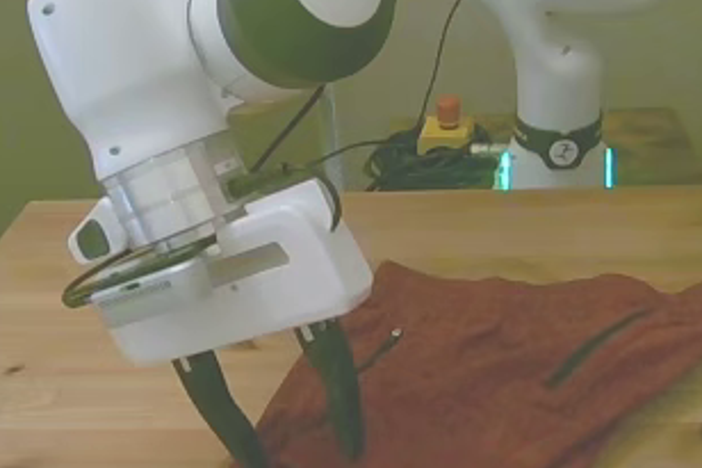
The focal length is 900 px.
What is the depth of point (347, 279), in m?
0.531
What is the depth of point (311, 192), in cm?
52.2
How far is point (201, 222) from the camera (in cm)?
54.8
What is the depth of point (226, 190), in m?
0.544
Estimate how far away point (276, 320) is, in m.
0.550
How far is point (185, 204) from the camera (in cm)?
53.1
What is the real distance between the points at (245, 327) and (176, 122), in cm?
13.3
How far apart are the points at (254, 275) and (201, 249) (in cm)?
3.6
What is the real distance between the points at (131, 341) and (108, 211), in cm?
10.8
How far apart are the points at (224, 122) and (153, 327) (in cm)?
14.8
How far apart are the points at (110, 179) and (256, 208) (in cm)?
9.0
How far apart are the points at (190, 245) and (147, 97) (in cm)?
9.1
